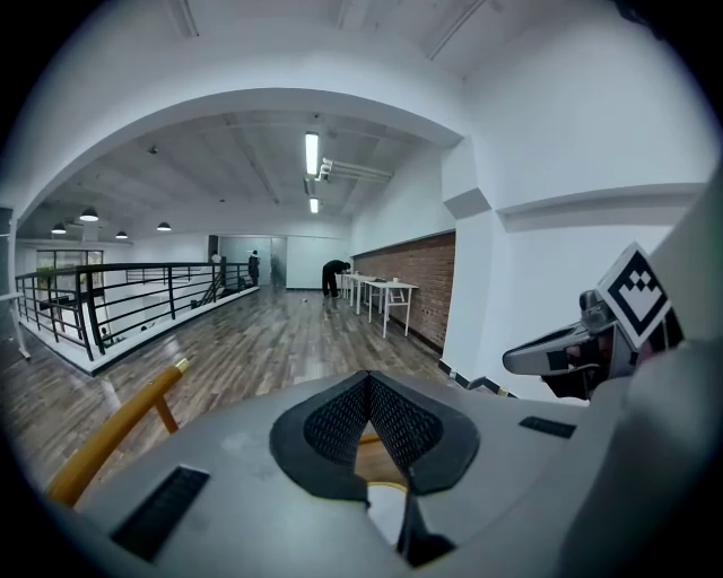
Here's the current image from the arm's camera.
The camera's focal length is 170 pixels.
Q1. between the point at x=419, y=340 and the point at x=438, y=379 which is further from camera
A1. the point at x=419, y=340

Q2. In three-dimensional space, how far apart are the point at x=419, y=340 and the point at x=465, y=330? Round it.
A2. 1.0 meters

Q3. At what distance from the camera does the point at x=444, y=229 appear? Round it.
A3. 1.7 meters

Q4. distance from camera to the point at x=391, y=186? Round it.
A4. 2.9 meters

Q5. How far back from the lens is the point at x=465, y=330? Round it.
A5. 1.3 meters

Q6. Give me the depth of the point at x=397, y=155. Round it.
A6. 2.6 meters

